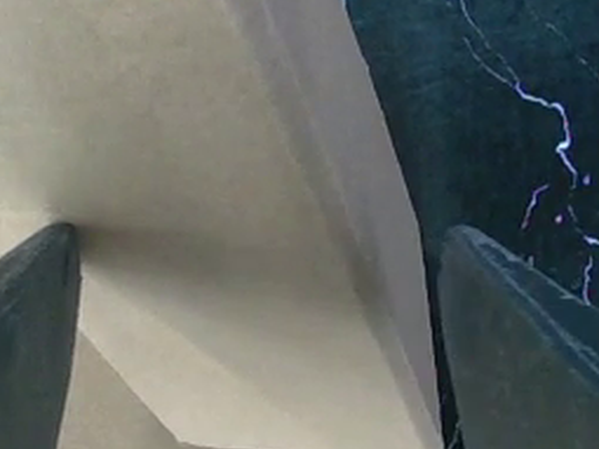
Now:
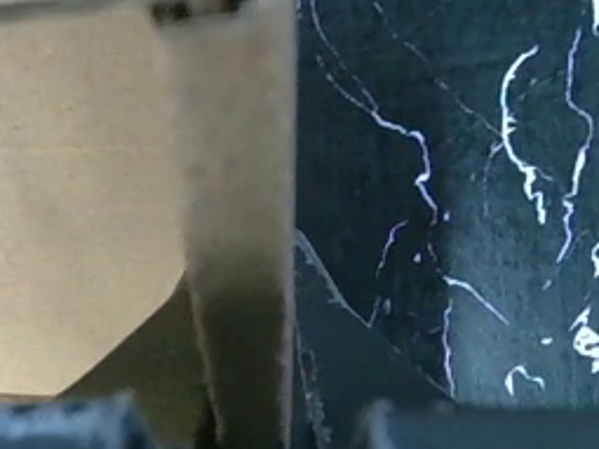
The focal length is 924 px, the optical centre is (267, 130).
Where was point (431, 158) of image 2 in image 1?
[571, 127]
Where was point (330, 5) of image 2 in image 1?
out of view
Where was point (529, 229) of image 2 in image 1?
out of view
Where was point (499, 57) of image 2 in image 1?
out of view
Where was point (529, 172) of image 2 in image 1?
out of view
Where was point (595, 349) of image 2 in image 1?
out of view
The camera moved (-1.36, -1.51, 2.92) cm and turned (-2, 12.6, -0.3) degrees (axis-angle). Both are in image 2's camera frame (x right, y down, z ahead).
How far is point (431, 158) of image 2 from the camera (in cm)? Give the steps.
Same point in image 1: (571, 127)
Lens distortion: small
Without the rotation = (571, 127) rotated by (2, -12.6, 0.3) degrees = (358, 96)
Parallax in x = 358 − 431 = -73 px
Pixels from centre = 358 − 267 = 91 px
Depth = (focal length × move right − pixels from centre × move ahead) ÷ parallax = (924 × (-1.36) − 91 × 2.92) ÷ (-73) = (-1256.64 − 265.72) ÷ (-73) = -1522.36 ÷ (-73) = 20.9 cm
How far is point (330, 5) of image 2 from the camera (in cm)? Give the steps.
Same point in image 1: out of view, so can't triangulate
Estimated depth ≈ 21.6 cm
